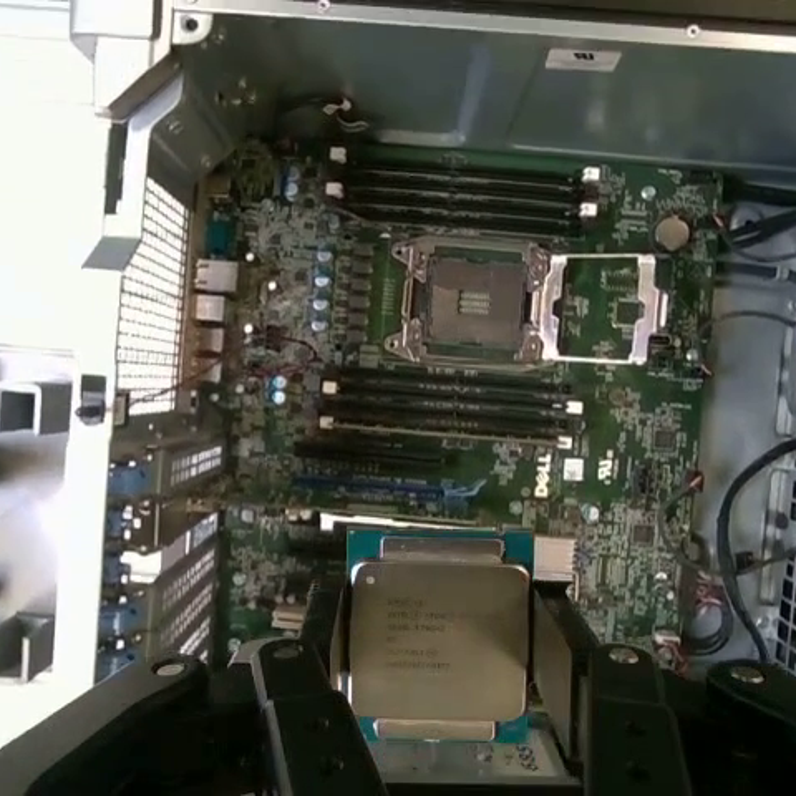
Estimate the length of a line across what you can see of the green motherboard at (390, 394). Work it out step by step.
True size ≈ 29.4 cm
Endpoints: (214, 394), (700, 394)
Size in the image = 700 - 214 = 486 px
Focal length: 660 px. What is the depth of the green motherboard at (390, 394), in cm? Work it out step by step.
Distance = focal length × true size / size in the image = 660 × 29.4 / 486 = 39.9 cm
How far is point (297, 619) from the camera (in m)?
0.385
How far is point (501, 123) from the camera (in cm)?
35.5
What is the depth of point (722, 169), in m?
0.391
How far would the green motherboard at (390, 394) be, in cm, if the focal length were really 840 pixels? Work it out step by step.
Distance = focal length × true size / size in the image = 840 × 29.4 / 486 = 50.8 cm
